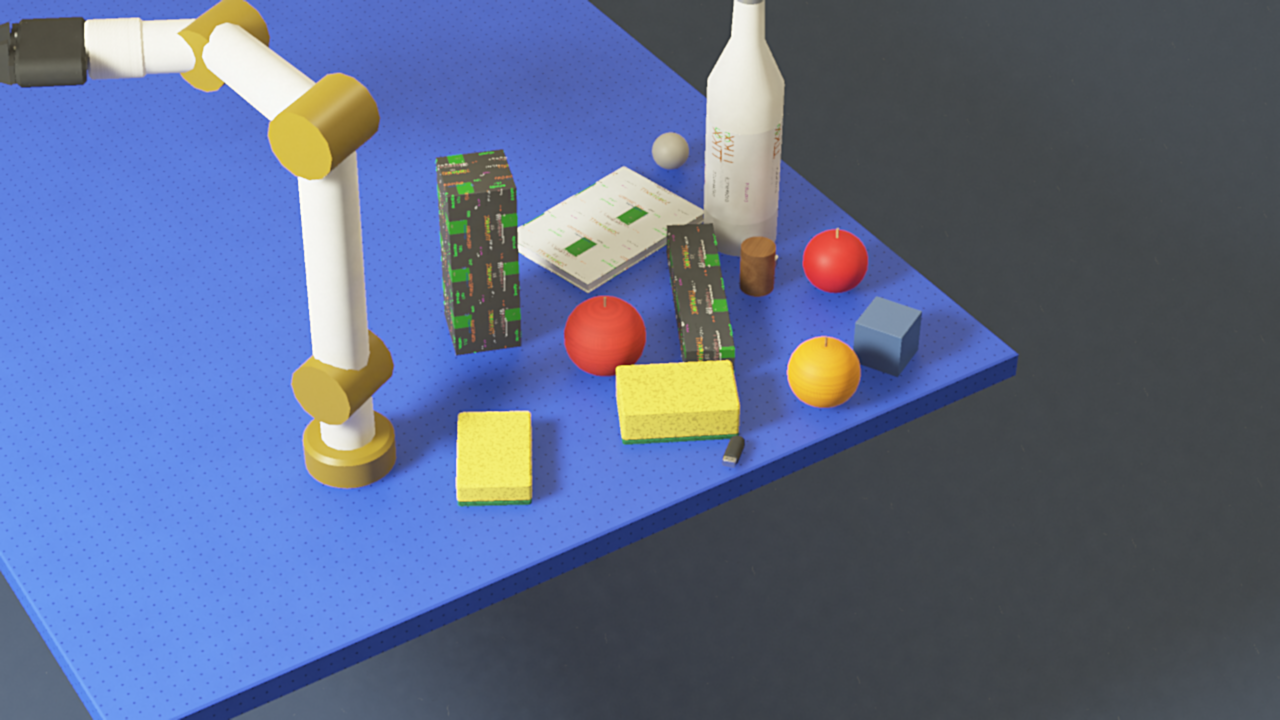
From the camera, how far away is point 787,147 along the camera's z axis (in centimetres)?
376.6

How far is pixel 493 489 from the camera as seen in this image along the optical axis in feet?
7.012

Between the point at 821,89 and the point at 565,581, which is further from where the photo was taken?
the point at 821,89

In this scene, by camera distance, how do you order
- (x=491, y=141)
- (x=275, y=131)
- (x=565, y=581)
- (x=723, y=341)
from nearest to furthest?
(x=275, y=131) → (x=723, y=341) → (x=491, y=141) → (x=565, y=581)

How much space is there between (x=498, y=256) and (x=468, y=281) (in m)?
0.039

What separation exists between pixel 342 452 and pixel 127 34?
0.435 metres

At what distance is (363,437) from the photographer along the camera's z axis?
2.155 metres

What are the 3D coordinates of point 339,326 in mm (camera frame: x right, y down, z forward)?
(-261, -29, 2067)

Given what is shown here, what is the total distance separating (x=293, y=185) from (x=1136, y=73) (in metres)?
1.865

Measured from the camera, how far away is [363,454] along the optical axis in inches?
84.72

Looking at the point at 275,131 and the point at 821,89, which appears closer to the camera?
the point at 275,131

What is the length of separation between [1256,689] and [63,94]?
1.569m

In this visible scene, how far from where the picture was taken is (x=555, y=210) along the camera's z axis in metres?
2.491

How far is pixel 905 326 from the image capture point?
2281mm

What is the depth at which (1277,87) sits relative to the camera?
12.841 feet

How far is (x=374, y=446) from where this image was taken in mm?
2161

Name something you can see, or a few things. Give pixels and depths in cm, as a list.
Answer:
- cylinder [757,266]: 237.2 cm
- box [699,294]: 233.9 cm

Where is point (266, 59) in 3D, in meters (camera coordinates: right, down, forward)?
(-0.327, -0.263, 2.078)
